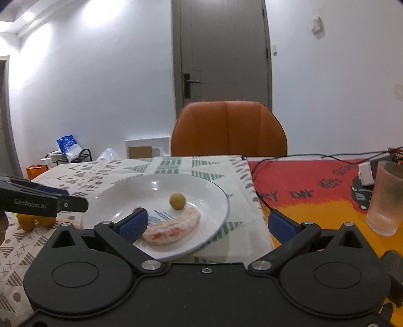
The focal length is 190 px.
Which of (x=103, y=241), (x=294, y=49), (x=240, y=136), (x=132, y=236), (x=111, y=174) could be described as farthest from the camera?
(x=294, y=49)

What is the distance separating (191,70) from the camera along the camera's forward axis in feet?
4.98

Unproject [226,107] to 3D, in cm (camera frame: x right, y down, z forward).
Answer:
(8.5, -25.6, 79.8)

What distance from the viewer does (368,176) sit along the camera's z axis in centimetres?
30.9

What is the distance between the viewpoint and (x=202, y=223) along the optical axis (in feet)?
0.80

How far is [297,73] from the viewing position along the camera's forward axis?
1034 mm

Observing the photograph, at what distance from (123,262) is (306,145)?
1.21 m

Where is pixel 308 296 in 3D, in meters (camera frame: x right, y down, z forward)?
(0.029, 0.037, 0.038)

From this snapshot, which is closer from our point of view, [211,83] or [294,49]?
[294,49]

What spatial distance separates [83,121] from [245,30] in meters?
1.86

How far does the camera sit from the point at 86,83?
4.988 feet

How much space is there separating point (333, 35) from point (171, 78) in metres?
1.35

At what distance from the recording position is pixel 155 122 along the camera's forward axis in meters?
1.68

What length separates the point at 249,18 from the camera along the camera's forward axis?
52.20 inches

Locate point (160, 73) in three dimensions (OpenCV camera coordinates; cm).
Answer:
(-42.1, -84.3, 152.2)

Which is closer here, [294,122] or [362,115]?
[362,115]

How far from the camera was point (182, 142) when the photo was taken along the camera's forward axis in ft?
2.31

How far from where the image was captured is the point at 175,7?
128.5cm

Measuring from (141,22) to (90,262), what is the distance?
199.3cm

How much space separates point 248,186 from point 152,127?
1545mm

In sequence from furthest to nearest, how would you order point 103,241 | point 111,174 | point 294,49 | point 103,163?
point 294,49 → point 103,163 → point 111,174 → point 103,241

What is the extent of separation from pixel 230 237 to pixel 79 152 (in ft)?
6.51

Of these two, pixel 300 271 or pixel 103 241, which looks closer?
pixel 300 271
